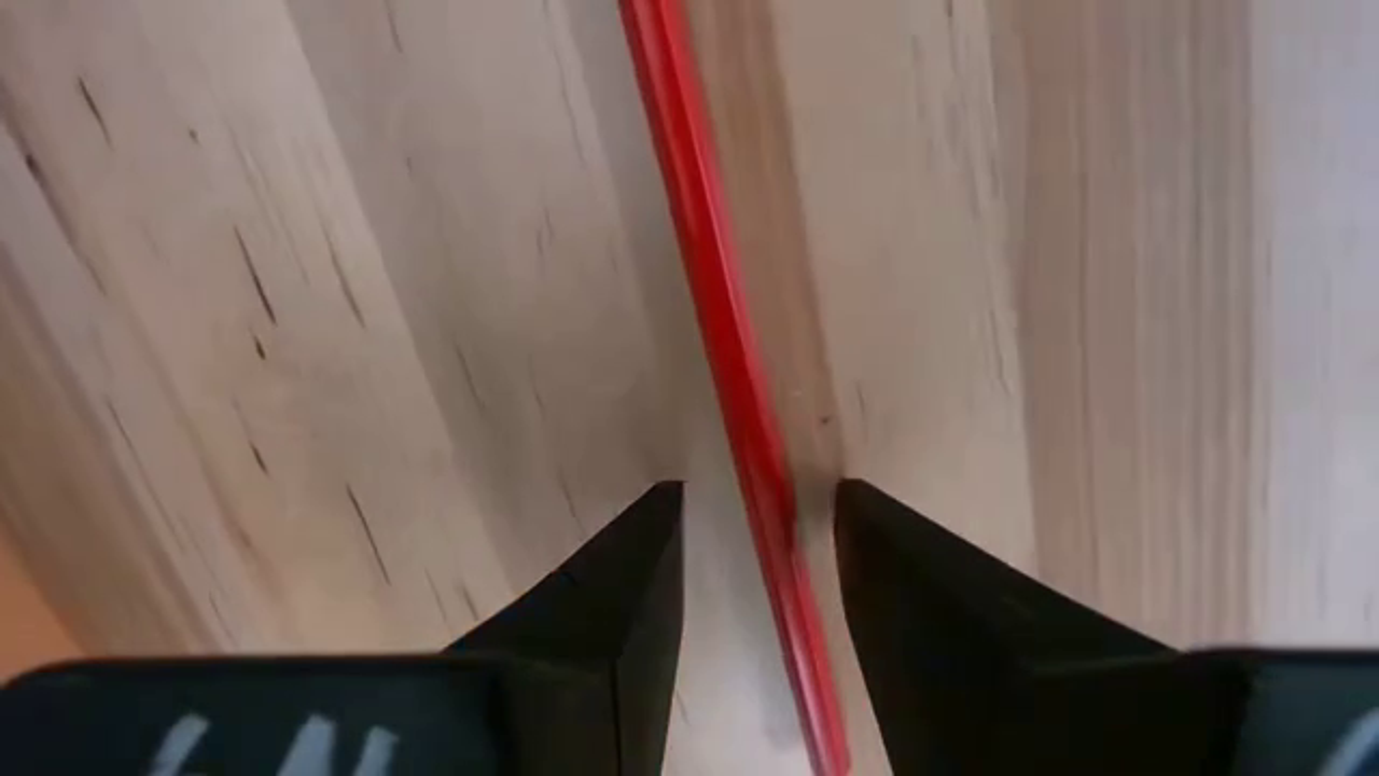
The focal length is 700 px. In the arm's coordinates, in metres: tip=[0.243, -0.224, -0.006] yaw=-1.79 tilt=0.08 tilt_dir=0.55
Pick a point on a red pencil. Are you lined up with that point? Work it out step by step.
Red pencil: at (722, 367)
Going straight down, the gripper lands at: (768, 503)
Error right in the picture ≈ -0.008 m
Error up in the picture ≈ 0.023 m
Picture right, in the arm's axes = (cos(yaw), sin(yaw)) = (cos(-1.79), sin(-1.79)) = (-0.217, -0.976)
Picture up, in the arm's axes = (-sin(yaw), cos(yaw)) = (0.976, -0.217)
Move = error right × picture right + error up × picture up = -0.008 × (-0.217, -0.976) + 0.023 × (0.976, -0.217) = (0.024, 0.003) m
Goal = tip + move = (0.243, -0.224) + (0.024, 0.003) = (0.267, -0.221) m
Distance to move = √(0.024² + 0.003²) = 0.024 m
Lined up (within 0.02 m)? 0.024 ≥ 0.02, so no
